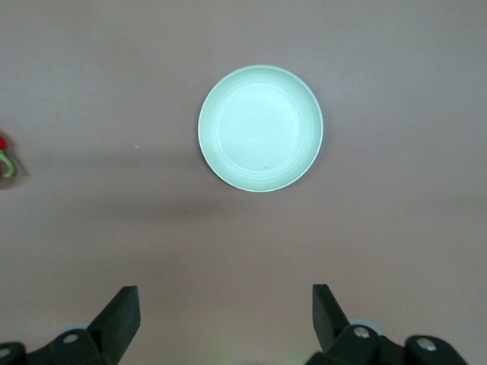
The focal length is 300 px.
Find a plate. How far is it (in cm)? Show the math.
Position in the image: (261, 122)
Endpoints: (260, 65), (260, 192)
Size in pixels = 192 − 65 = 127 px
Physical size ≈ 22.6 cm
Distance from the camera = focal length × physical size ÷ size in pixels = 300 × 22.6 ÷ 127 = 53.4 cm
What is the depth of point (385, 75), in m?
0.526
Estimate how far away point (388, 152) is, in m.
0.555
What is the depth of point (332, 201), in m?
0.577
